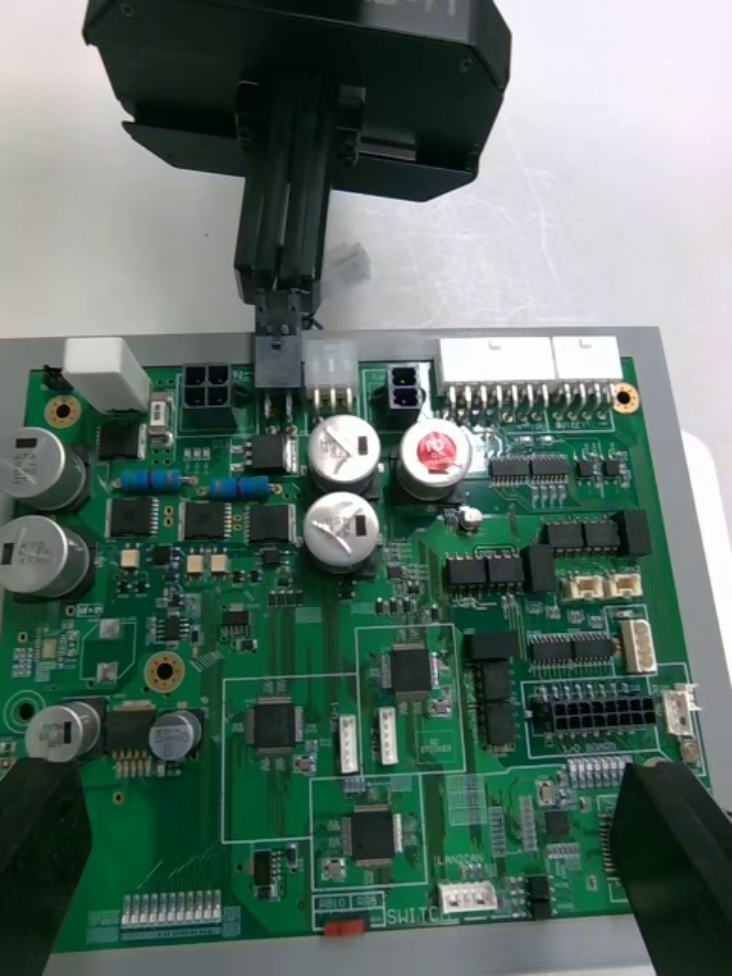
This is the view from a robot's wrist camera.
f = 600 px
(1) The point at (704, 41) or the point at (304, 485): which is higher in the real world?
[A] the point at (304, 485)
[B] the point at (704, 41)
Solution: A
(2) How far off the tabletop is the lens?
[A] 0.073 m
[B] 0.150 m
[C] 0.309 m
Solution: C
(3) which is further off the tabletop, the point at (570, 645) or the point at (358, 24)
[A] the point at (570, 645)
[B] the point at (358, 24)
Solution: B
